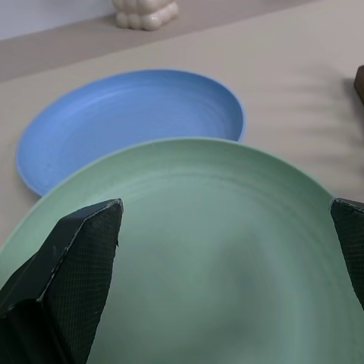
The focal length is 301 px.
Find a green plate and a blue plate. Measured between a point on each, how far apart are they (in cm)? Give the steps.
Green plate: pixel (206, 265), depth ≈ 16.3 cm
Blue plate: pixel (130, 121), depth ≈ 28.3 cm
Offset in the image plane ≈ 12.3 cm
Depth offset = 28.3 − 16.3 = 12.0 cm
Total distance = √(offset in the image plane² + depth offset²) = √(12.3² + 12.0²) = 17.2 cm
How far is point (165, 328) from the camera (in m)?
0.138
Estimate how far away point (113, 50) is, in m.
0.441
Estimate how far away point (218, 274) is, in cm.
15.8
